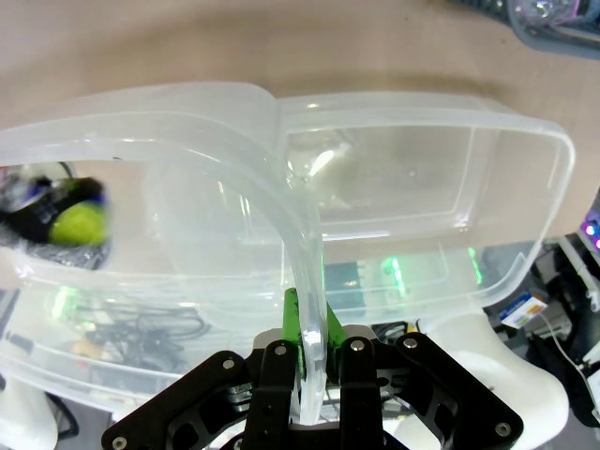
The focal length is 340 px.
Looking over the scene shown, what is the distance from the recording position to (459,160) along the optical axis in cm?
31.4

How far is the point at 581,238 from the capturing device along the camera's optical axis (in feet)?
4.947

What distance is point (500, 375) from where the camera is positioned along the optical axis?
363 millimetres

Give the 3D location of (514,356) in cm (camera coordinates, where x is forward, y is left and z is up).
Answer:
(37.7, -29.0, -17.0)

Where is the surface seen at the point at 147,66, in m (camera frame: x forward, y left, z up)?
(0.239, 0.126, 0.136)

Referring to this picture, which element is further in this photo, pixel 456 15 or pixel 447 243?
pixel 447 243

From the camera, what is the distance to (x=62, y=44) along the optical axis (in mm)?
211

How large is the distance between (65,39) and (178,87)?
0.120 m

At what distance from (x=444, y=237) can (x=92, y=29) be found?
16.66 inches

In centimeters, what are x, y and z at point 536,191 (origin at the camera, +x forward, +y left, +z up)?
(26.4, -22.1, 3.7)

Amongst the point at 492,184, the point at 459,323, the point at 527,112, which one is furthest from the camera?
the point at 459,323

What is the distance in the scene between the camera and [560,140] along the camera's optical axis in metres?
0.197

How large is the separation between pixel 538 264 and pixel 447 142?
1.986 metres

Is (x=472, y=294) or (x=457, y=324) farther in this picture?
(x=457, y=324)

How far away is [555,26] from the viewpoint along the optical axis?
13.1 cm

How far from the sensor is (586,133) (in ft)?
0.940

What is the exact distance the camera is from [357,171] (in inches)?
12.58

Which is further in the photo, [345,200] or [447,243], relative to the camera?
[447,243]

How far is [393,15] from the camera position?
0.729 feet

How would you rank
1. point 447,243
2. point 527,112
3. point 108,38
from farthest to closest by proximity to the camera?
point 447,243 > point 527,112 > point 108,38

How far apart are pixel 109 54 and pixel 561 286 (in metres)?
2.573

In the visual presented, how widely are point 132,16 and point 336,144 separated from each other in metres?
0.210

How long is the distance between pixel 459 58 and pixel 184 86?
0.235m
